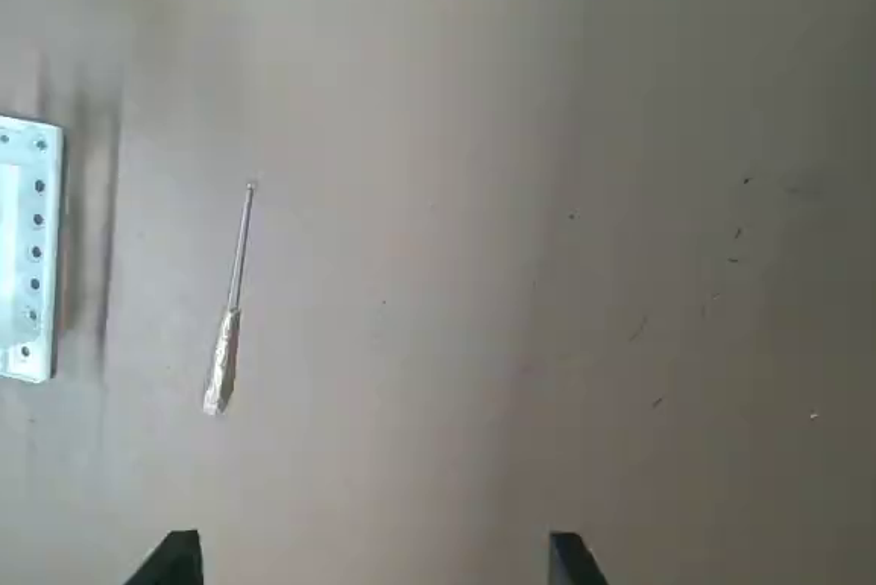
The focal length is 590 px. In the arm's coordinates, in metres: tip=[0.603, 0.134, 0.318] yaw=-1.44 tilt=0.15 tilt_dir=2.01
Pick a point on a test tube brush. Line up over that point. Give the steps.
Test tube brush: at (225, 325)
Going straight down, the gripper lands at: (458, 338)
Error right in the picture ≈ -0.194 m
Error up in the picture ≈ 0.006 m
Picture right, in the arm's axes = (cos(yaw), sin(yaw)) = (cos(-1.44), sin(-1.44)) = (0.130, -0.991)
Picture up, in the arm's axes = (-sin(yaw), cos(yaw)) = (0.991, 0.130)
Move = error right × picture right + error up × picture up = -0.194 × (0.130, -0.991) + 0.006 × (0.991, 0.130) = (-0.019, 0.193) m
New position = tip + move = (0.603, 0.134) + (-0.019, 0.193) = (0.584, 0.327) m
Distance to move = √((-0.019)² + 0.193²) = 0.194 m
Lined up before moving (within 0.02 m)? 0.194 ≥ 0.02, so no
